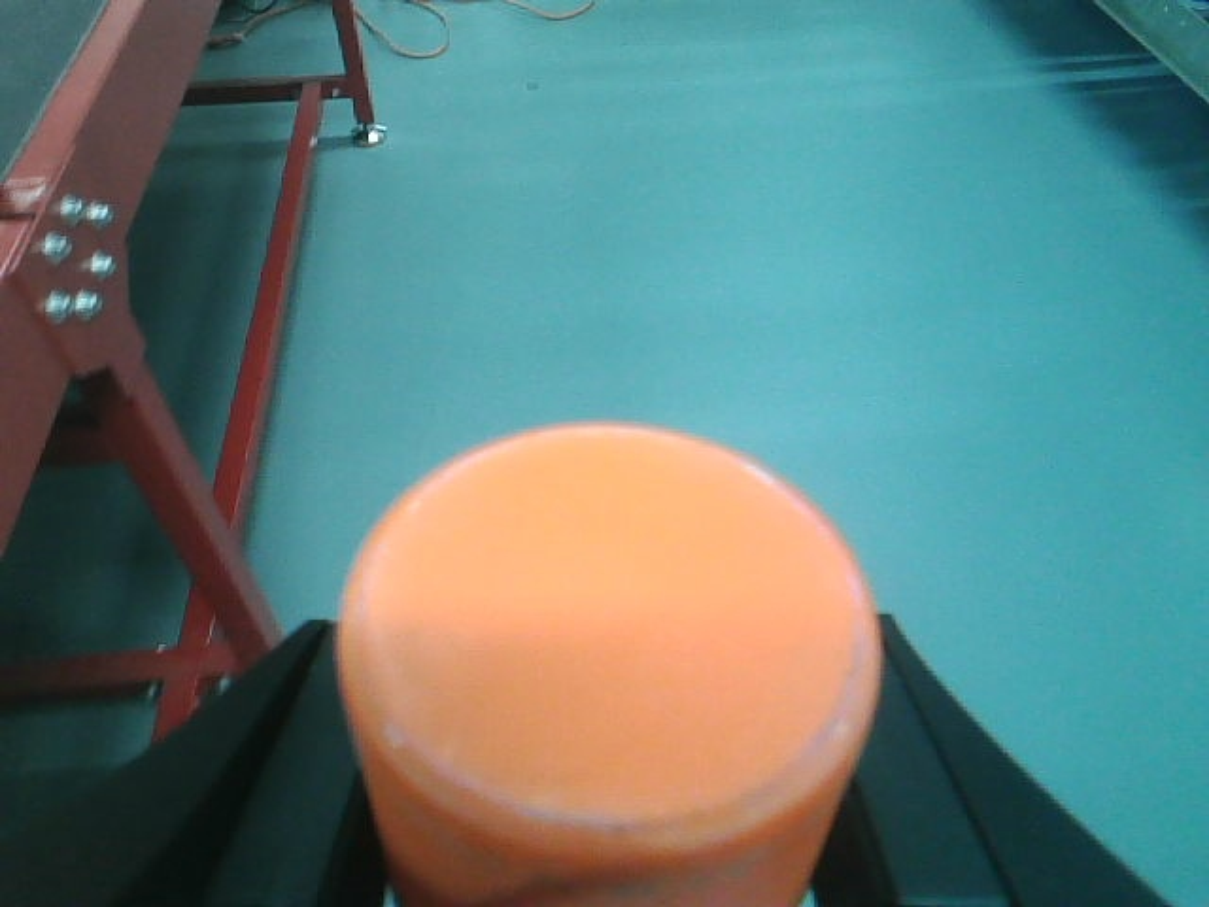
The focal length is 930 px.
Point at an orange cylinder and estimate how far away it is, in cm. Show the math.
Pixel: (609, 626)
Edges: (339, 665), (881, 665)
Apparent size = 881 - 339 = 542 px
Physical size: about 5.4 cm
Distance = focal length * physical size / apparent size = 930 * 5.4 / 542 = 9.3 cm
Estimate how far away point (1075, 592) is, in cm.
127.5
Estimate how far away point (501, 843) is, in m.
0.08
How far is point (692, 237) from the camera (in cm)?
181.6
